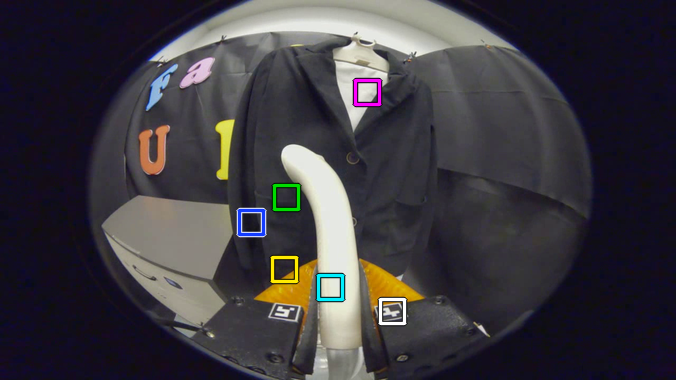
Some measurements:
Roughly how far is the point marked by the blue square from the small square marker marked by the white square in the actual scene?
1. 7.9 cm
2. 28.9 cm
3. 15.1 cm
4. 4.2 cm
2. 28.9 cm
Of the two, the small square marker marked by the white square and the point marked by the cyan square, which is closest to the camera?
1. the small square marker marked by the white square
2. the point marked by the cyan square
1. the small square marker marked by the white square
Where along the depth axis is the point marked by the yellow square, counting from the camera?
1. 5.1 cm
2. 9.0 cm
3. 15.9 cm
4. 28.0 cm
4. 28.0 cm
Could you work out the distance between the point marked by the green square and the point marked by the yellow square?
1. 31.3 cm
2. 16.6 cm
2. 16.6 cm
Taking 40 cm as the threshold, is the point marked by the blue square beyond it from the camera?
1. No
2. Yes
1. No
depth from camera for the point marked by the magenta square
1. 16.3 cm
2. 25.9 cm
2. 25.9 cm
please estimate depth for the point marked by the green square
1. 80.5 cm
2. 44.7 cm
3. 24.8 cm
3. 24.8 cm
